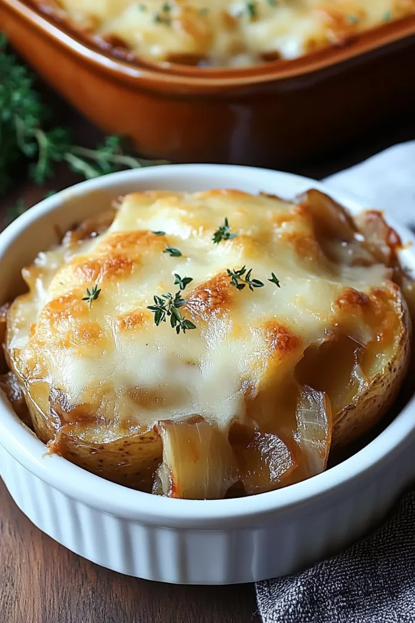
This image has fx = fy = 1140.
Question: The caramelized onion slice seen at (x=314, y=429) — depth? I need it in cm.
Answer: About 27.9 centimetres.

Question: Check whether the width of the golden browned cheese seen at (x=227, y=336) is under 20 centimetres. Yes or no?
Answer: Yes.

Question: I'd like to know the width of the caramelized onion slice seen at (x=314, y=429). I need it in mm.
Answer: About 8 millimetres.

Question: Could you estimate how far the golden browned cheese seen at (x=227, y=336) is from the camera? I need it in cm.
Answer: About 28.6 centimetres.

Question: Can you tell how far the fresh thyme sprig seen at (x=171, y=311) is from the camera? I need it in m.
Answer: About 0.288 metres.

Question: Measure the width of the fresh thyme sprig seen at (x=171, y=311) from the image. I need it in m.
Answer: About 0.010 metres.

